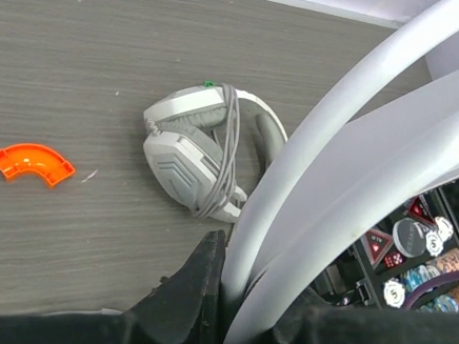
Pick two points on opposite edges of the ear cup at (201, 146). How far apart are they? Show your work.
Actual size ≈ 7.3 cm
Edge pixels: (170, 121), (220, 161)
Size in pixels = √((220 − 170)² + (161 − 121)²) = 64 px
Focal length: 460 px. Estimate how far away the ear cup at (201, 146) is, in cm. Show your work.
Distance = focal length × actual size ÷ size in pixels = 460 × 7.3 ÷ 64 = 52.5 cm
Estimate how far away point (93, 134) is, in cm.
56.7
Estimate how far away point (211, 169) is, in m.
0.51
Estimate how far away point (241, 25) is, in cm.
73.8
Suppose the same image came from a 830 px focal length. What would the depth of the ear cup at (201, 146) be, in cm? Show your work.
Distance = focal length × actual size ÷ size in pixels = 830 × 7.3 ÷ 64 = 94.7 cm
